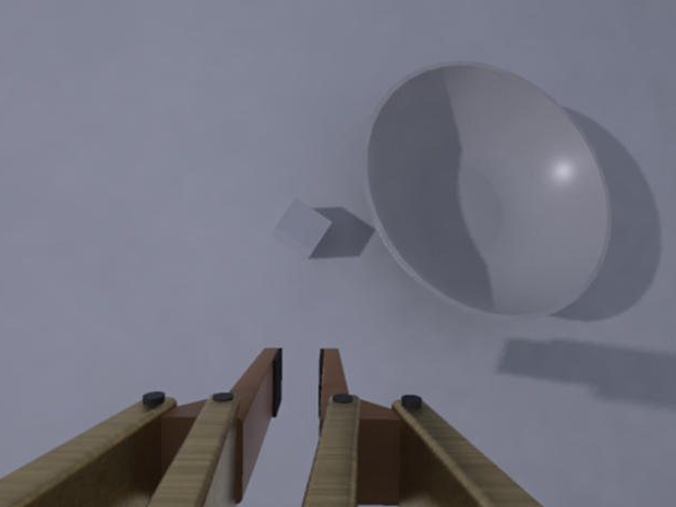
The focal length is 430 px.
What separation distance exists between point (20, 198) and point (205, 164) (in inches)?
3.68

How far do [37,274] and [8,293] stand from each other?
15 mm

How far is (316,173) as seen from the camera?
0.856 feet

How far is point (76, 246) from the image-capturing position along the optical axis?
217 millimetres

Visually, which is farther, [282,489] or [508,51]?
[508,51]

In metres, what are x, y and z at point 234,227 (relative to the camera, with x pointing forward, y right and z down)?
(0.240, -0.058, -0.015)

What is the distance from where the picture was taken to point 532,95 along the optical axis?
0.27 metres

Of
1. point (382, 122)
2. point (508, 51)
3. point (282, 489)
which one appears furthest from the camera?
point (508, 51)

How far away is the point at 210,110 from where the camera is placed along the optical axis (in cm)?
25.4

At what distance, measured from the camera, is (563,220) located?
269mm

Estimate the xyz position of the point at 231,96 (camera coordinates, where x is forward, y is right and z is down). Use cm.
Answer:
(26.0, -6.5, -9.6)

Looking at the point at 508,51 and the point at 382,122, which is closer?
the point at 382,122

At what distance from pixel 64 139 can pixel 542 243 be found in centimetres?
28.5

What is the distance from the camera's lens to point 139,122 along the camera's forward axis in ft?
0.79

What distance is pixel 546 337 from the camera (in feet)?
0.89

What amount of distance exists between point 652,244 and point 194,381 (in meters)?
0.33

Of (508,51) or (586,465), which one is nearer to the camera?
(586,465)

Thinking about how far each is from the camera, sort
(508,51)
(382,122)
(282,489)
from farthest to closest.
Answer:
1. (508,51)
2. (382,122)
3. (282,489)

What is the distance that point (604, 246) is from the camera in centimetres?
24.5

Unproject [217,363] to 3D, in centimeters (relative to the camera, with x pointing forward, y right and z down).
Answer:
(21.9, -6.2, 5.7)

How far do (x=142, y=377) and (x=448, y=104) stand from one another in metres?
0.24

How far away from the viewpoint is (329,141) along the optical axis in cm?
26.9

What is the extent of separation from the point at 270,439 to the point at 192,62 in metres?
0.22
